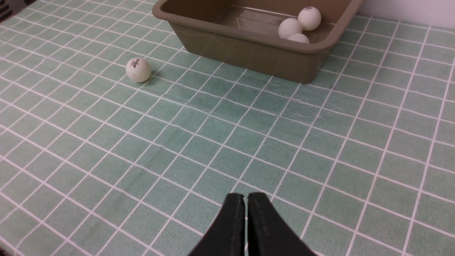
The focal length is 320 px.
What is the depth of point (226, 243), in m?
0.081
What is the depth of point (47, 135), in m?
0.519
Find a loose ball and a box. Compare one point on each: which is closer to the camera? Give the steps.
Loose ball: pixel (138, 70), depth ≈ 54.7 cm
Box: pixel (248, 39), depth ≈ 45.7 cm
Depths: 45.7 < 54.7
Closer to the camera: box
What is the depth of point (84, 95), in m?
0.571
